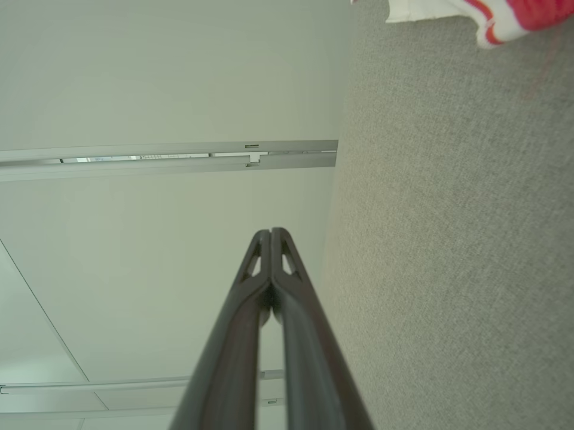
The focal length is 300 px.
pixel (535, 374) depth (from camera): 14.6 cm
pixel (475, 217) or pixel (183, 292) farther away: Pixel (183, 292)
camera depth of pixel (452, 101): 19.0 cm
